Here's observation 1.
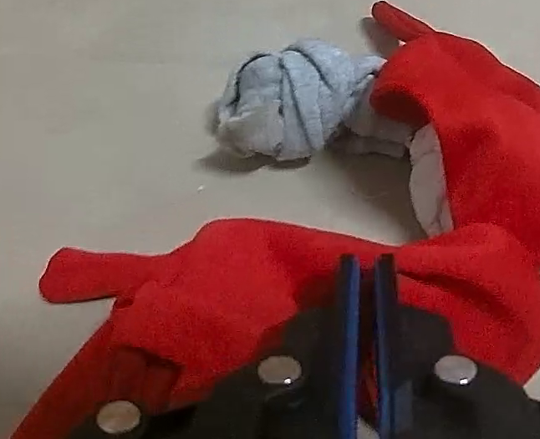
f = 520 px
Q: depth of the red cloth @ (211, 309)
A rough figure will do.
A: around 0.13 metres
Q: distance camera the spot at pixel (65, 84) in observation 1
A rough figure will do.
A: around 0.24 metres
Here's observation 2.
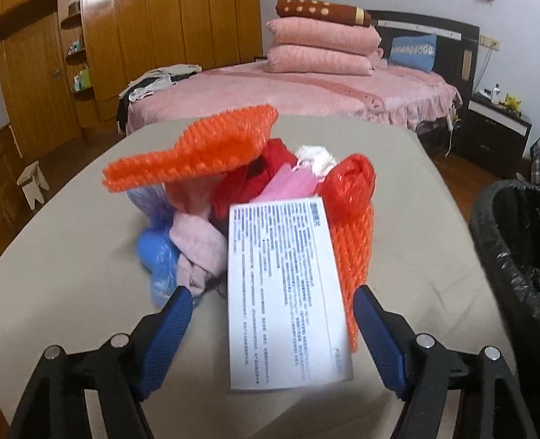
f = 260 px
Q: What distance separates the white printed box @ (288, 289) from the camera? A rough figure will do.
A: around 0.12 metres
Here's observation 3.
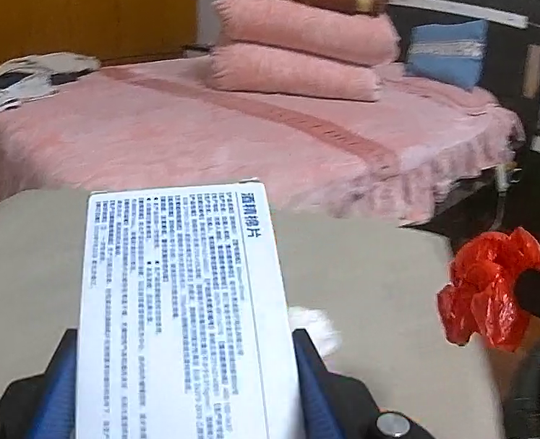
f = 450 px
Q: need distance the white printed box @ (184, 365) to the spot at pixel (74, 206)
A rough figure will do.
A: around 0.51 metres
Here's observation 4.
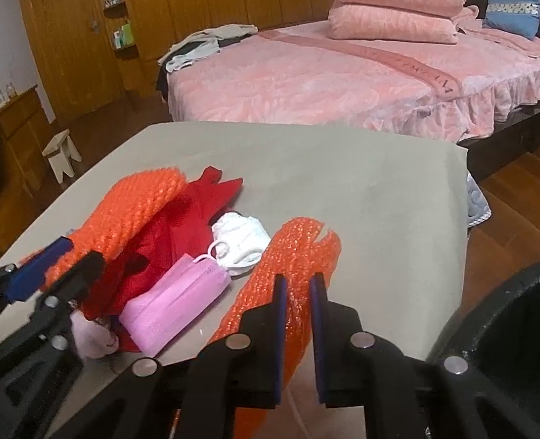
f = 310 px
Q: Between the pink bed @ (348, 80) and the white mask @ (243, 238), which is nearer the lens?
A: the white mask
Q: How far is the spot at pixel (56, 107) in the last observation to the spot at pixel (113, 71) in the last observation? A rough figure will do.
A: around 0.86 metres
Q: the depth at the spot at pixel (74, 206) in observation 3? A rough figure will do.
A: around 0.55 metres
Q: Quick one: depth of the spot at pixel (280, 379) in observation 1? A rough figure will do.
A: around 0.08 metres
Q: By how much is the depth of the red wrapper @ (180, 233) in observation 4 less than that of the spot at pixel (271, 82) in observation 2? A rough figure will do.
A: 0.80 metres
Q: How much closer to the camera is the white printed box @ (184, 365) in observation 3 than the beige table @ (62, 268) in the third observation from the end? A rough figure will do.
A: 0.09 metres
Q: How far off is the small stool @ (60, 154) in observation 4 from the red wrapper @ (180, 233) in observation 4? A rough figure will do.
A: around 2.01 metres
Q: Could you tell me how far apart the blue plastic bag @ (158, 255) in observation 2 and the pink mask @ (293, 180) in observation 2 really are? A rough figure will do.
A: around 0.12 metres
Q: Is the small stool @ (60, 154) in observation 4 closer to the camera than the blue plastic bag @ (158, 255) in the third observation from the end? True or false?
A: false
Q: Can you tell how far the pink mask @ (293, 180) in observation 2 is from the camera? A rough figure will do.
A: around 0.20 metres
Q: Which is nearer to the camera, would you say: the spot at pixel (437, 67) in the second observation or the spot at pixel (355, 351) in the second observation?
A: the spot at pixel (355, 351) in the second observation
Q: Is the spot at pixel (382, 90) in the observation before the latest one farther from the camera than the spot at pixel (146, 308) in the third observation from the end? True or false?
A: true
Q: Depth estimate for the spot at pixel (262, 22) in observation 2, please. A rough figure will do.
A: around 2.83 metres
